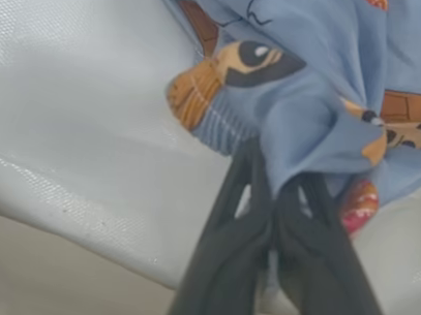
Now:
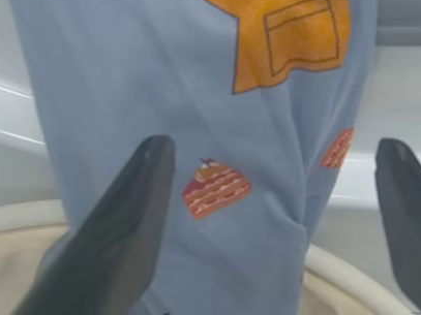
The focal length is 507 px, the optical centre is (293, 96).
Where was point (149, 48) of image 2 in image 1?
out of view
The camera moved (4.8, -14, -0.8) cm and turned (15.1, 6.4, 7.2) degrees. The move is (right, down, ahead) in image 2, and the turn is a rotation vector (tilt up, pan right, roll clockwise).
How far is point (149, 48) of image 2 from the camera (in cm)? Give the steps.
Same point in image 1: out of view, so can't triangulate
Depth: about 11.0 cm
